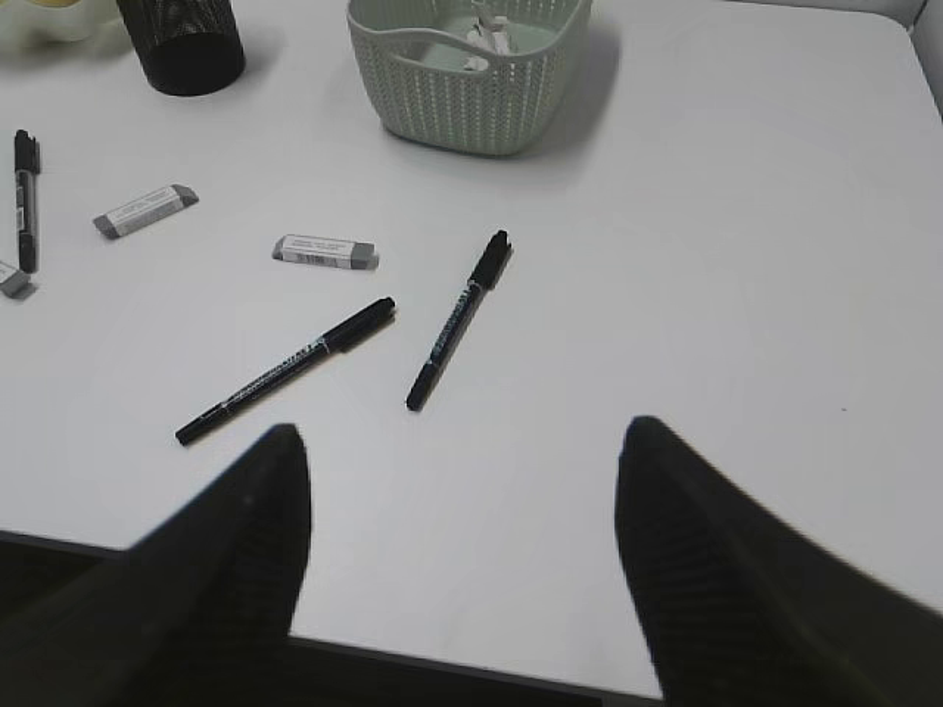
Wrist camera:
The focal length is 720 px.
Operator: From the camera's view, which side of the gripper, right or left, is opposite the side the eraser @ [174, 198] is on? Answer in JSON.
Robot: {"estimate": "right"}
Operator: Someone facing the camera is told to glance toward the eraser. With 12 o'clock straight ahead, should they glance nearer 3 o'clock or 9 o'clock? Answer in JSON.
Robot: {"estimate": "3 o'clock"}
